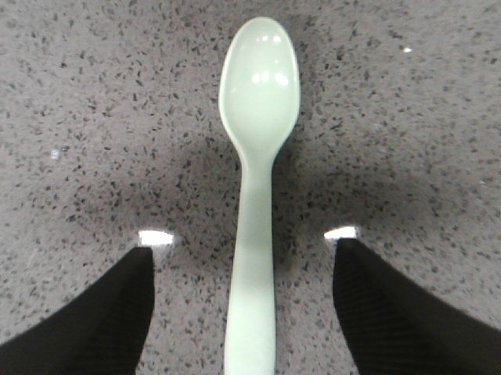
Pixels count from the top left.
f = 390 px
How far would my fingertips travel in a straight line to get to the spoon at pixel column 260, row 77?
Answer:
around 3.2 inches
